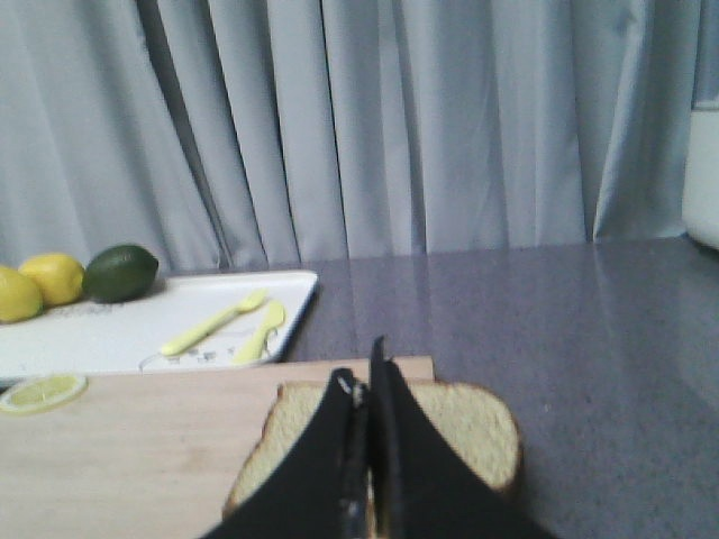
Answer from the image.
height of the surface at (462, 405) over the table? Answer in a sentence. Its height is 3.4 cm.
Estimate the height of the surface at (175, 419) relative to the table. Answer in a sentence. Its height is 1.7 cm.
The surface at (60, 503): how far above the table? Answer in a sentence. Its height is 1.6 cm.
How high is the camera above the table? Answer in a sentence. The camera is at 19.7 cm.
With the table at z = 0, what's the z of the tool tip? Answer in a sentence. I'd estimate 13.8 cm.
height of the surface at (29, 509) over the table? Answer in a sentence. It's 1.6 cm up.
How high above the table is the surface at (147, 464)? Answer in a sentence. Its height is 1.6 cm.
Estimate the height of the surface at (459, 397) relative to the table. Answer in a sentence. Its height is 3.5 cm.
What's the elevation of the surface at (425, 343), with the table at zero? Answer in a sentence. Its height is 0.0 cm.
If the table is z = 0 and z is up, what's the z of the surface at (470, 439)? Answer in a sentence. It's 3.3 cm up.
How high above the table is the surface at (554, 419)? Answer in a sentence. It's 0.0 cm up.
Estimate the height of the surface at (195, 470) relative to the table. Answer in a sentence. It's 1.6 cm up.
